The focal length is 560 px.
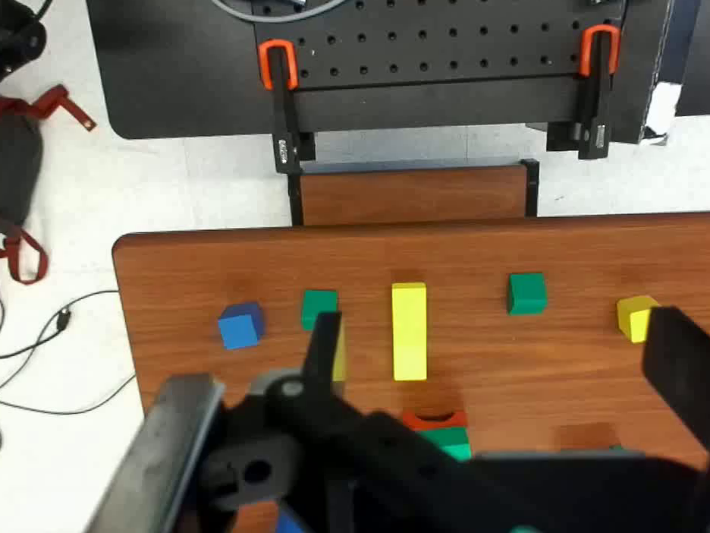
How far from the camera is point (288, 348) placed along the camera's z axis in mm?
526

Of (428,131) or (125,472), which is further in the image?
(428,131)

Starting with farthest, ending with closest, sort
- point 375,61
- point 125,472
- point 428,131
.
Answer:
point 428,131
point 375,61
point 125,472

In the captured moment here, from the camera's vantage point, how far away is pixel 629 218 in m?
0.473

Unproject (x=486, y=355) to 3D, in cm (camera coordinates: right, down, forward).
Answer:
(12.4, 8.4, 51.5)

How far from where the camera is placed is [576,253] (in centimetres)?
47.4

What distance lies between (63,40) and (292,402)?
133.3 cm

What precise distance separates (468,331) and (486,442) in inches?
4.95

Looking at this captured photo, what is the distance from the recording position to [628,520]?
0.256 feet

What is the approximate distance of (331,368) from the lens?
0.126 metres

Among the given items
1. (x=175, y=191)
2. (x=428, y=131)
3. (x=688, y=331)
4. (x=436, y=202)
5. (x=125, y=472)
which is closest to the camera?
(x=125, y=472)

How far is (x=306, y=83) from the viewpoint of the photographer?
47.4 centimetres

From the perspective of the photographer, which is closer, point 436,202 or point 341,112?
point 341,112

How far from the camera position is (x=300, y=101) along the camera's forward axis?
482 mm

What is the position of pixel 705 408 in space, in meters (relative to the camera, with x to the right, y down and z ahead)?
(0.082, 0.033, 0.124)

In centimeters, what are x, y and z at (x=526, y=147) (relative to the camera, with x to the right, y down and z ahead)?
(37.2, -25.8, 118.0)

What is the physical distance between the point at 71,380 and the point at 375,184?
3.162 ft

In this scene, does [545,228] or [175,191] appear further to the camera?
[175,191]

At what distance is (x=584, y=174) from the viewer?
1.217 m

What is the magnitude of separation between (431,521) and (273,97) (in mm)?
442

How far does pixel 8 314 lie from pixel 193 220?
20.66 inches

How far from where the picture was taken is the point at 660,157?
119.2 centimetres

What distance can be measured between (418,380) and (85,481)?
1421 millimetres
